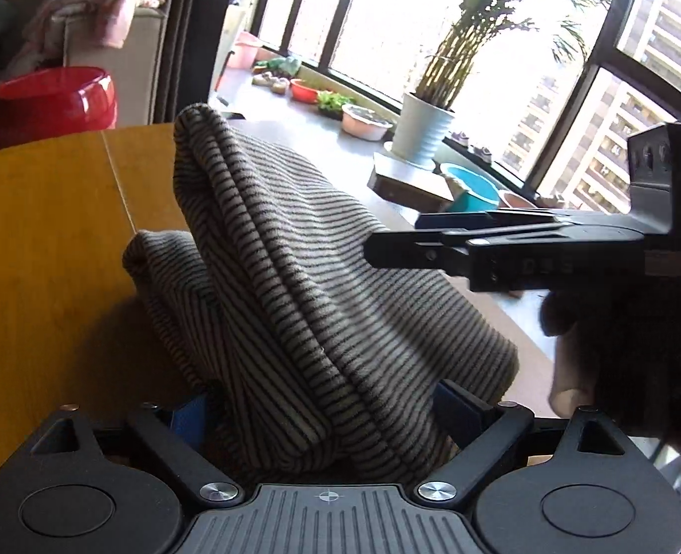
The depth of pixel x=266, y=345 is 13 centimeters.
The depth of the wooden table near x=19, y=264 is 20 centimeters.
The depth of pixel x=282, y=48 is 318 centimeters.
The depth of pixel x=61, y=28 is 51 centimeters.
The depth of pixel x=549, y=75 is 157 centimeters.
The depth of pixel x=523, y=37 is 158 centimeters.
